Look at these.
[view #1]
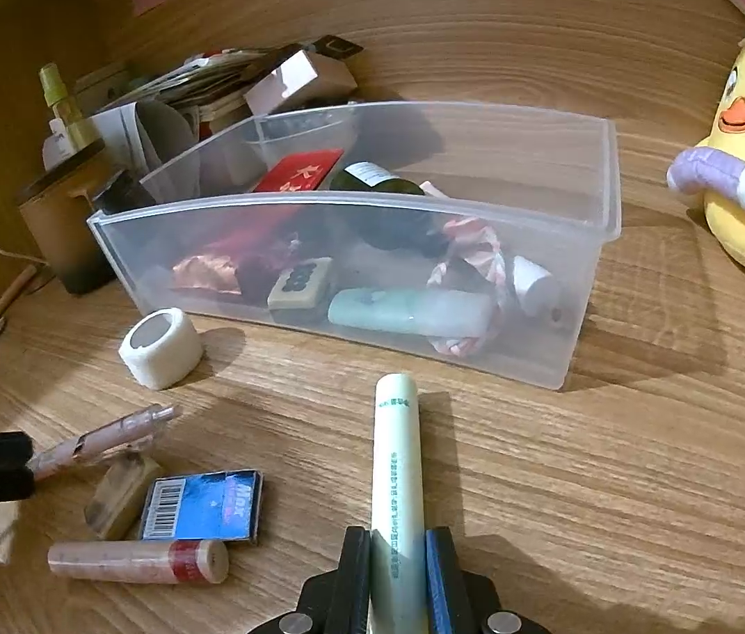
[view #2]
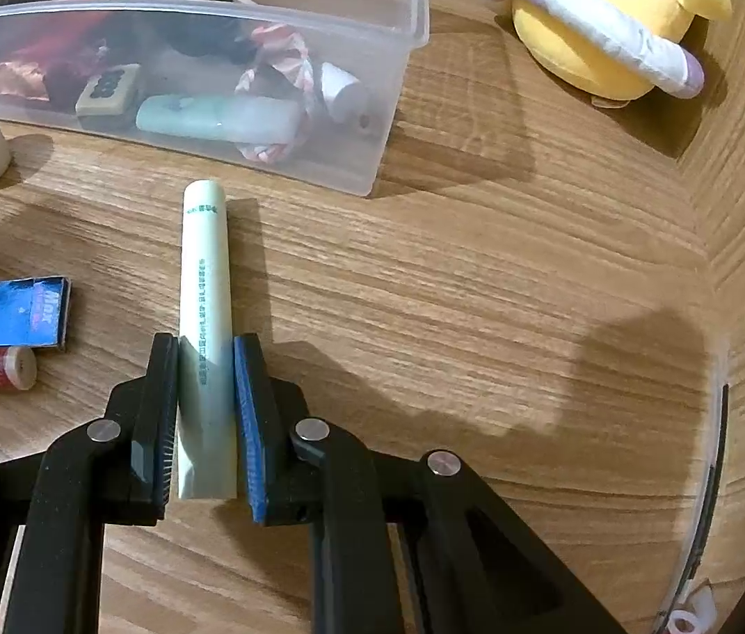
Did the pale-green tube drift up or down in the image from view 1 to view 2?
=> up
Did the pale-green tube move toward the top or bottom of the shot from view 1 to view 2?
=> top
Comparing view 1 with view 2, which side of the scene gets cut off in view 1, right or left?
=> right
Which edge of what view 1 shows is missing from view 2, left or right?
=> left
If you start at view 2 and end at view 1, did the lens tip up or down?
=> up
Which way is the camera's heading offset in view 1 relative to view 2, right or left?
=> left
